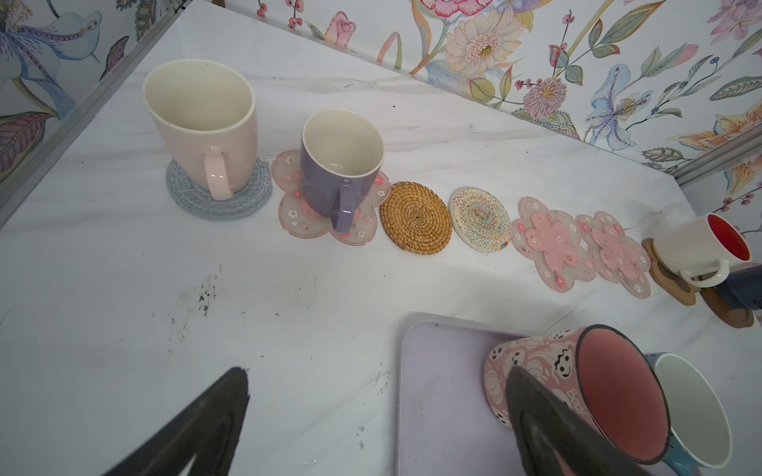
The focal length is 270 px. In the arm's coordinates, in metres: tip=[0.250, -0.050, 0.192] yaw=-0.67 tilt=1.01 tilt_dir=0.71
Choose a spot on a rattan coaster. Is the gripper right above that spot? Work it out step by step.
Rattan coaster: at (416, 222)
Where the gripper would land: (319, 392)
Error right in the picture ≈ 0.113 m
Error up in the picture ≈ 0.187 m
Picture right, in the arm's axes = (cos(yaw), sin(yaw)) = (cos(-0.67), sin(-0.67)) = (0.784, -0.621)
Picture up, in the arm's axes = (-sin(yaw), cos(yaw)) = (0.621, 0.784)
Move = error right * picture right + error up * picture up = 0.113 * (0.784, -0.621) + 0.187 * (0.621, 0.784) = (0.205, 0.076) m
New position = tip + move = (0.250, -0.050) + (0.205, 0.076) = (0.455, 0.026) m
Length of the move = sqrt(0.205^2 + 0.076^2) = 0.219 m
Lined up (within 0.02 m)? 0.219 >= 0.02, so no
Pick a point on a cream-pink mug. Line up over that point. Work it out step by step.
Cream-pink mug: at (199, 101)
Where the gripper would land: (319, 392)
Error right in the picture ≈ -0.142 m
Error up in the picture ≈ 0.227 m
Picture right, in the arm's axes = (cos(yaw), sin(yaw)) = (cos(-0.67), sin(-0.67)) = (0.784, -0.621)
Picture up, in the arm's axes = (-sin(yaw), cos(yaw)) = (0.621, 0.784)
Move = error right * picture right + error up * picture up = -0.142 * (0.784, -0.621) + 0.227 * (0.621, 0.784) = (0.030, 0.266) m
New position = tip + move = (0.250, -0.050) + (0.030, 0.266) = (0.280, 0.216) m
Length of the move = sqrt(0.030^2 + 0.266^2) = 0.268 m
Lined up to begin with (within 0.02 m)? 0.268 >= 0.02, so no
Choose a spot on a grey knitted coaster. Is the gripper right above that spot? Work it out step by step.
Grey knitted coaster: at (191, 197)
Where the gripper would land: (319, 392)
Error right in the picture ≈ -0.152 m
Error up in the picture ≈ 0.171 m
Picture right, in the arm's axes = (cos(yaw), sin(yaw)) = (cos(-0.67), sin(-0.67)) = (0.784, -0.621)
Picture up, in the arm's axes = (-sin(yaw), cos(yaw)) = (0.621, 0.784)
Move = error right * picture right + error up * picture up = -0.152 * (0.784, -0.621) + 0.171 * (0.621, 0.784) = (-0.013, 0.228) m
New position = tip + move = (0.250, -0.050) + (-0.013, 0.228) = (0.237, 0.178) m
Length of the move = sqrt((-0.013)^2 + 0.228^2) = 0.228 m
Lined up (within 0.02 m)? 0.228 >= 0.02, so no
